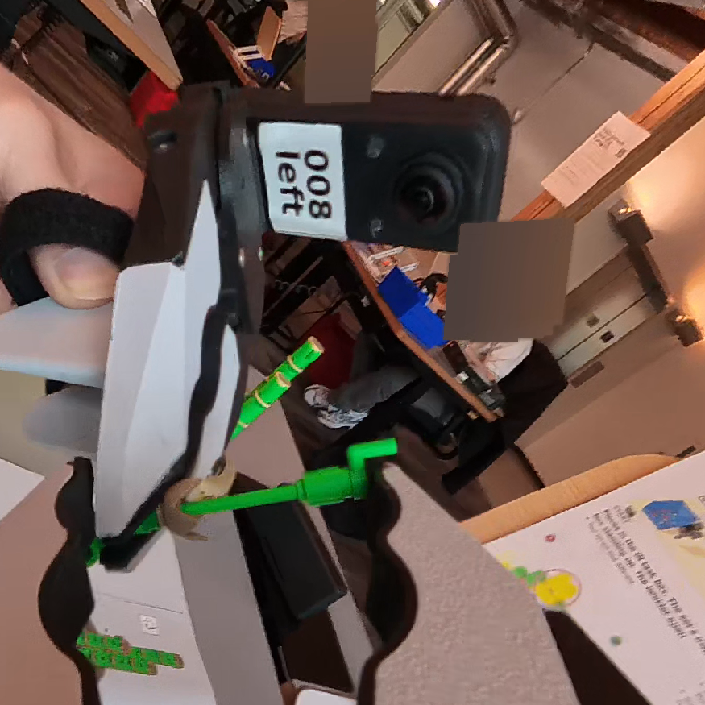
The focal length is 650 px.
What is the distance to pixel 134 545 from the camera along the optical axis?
5.16 inches

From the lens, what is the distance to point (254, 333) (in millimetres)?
239

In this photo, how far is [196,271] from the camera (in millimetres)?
167

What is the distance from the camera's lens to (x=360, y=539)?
2586 millimetres
